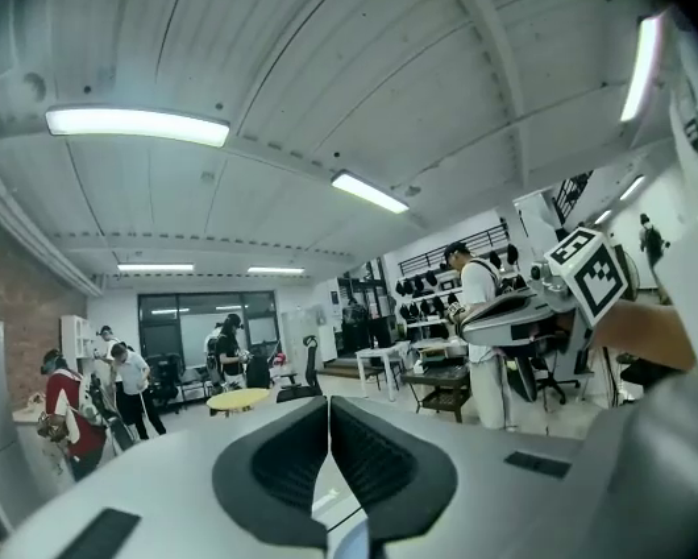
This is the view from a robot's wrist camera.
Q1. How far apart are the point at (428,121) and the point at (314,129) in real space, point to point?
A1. 1.104m.

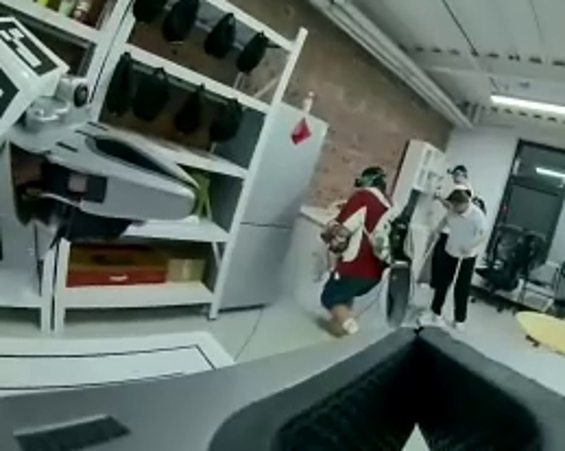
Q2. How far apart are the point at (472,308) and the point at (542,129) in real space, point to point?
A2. 2.991m.

